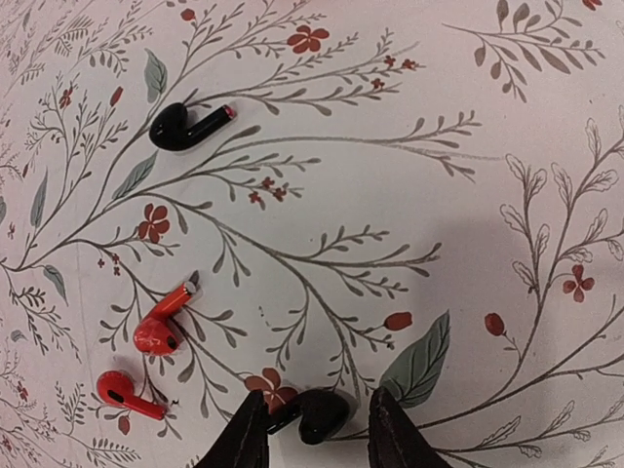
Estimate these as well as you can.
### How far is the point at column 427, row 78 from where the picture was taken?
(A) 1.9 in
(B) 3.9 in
(B) 3.9 in

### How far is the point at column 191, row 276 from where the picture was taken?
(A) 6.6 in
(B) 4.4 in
(B) 4.4 in

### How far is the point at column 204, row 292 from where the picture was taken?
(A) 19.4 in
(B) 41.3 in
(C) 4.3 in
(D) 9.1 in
(C) 4.3 in

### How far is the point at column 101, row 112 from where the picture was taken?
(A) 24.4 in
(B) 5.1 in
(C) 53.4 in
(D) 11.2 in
(B) 5.1 in

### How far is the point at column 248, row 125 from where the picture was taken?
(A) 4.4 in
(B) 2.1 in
(A) 4.4 in

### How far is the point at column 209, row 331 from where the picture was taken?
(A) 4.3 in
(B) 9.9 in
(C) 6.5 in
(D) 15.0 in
(A) 4.3 in

